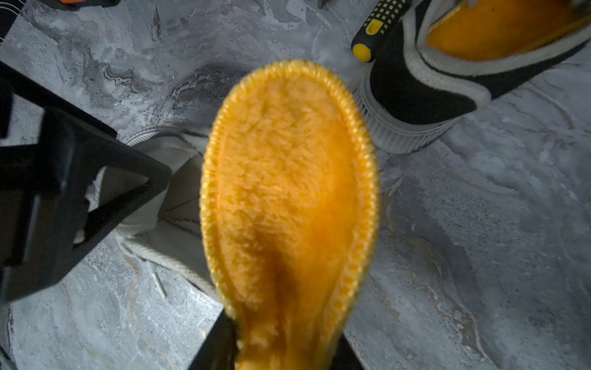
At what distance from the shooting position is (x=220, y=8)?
10.68 inches

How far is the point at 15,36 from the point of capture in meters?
0.33

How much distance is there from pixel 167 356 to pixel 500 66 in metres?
0.32

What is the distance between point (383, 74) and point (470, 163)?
0.11 metres

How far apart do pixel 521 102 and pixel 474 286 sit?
147mm

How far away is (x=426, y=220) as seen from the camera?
0.20 m

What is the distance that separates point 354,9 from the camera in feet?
0.80

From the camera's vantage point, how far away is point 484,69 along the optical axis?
0.460ft

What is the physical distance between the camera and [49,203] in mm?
92

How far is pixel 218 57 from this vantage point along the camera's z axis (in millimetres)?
259

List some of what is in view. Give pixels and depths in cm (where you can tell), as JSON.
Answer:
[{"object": "black-and-yellow screwdriver", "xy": [378, 23], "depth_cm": 20.6}, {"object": "shoe", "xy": [170, 194]}, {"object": "fuzzy orange insole", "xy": [289, 180]}]

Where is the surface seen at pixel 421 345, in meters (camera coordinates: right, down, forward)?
(0.094, 0.114, 0.186)

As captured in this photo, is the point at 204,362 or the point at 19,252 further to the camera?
the point at 19,252

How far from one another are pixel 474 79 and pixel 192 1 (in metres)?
0.31

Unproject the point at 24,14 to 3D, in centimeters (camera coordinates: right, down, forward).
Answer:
(-44.1, -25.7, 33.3)

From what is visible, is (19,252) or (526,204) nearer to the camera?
(19,252)

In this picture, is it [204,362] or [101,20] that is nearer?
[204,362]

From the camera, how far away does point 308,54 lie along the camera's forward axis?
24.4 cm
